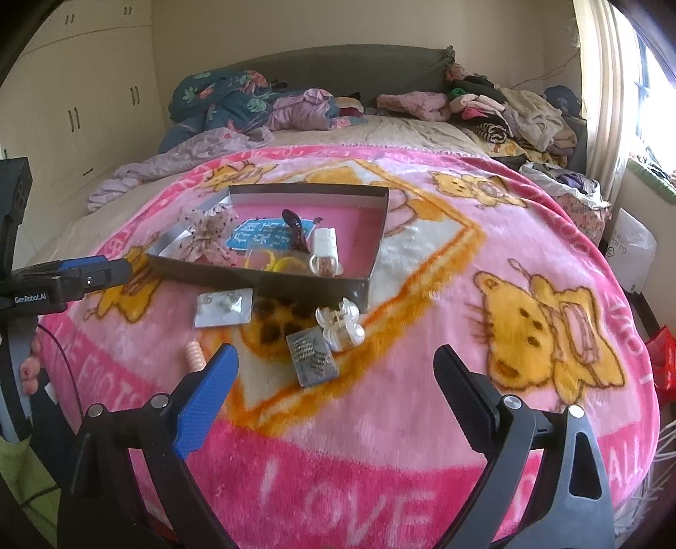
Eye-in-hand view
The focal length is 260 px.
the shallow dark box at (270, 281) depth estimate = 24.6cm.
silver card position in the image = (312, 359)
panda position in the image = Panda not found.
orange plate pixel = No orange plate in this image.
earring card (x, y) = (223, 307)
